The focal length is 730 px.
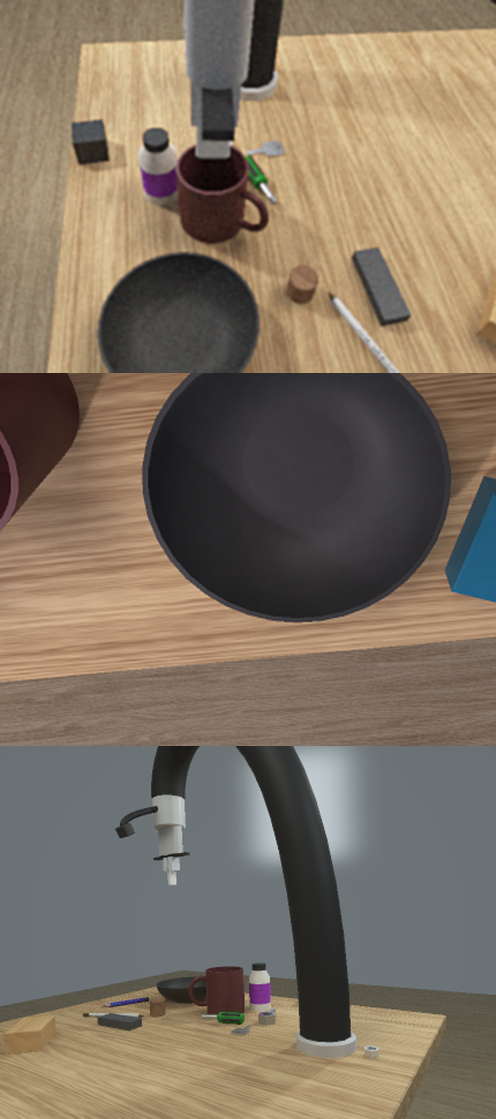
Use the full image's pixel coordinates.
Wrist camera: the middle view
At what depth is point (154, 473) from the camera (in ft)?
1.219

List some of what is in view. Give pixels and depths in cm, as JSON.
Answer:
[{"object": "block", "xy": [491, 539], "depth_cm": 38.5}, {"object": "bowl", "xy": [297, 478], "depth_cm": 40.2}]

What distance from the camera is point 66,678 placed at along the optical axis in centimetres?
151.8

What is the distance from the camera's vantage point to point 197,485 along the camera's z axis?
1.309 feet

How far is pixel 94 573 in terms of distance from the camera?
0.446 meters

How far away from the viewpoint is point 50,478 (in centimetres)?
41.8
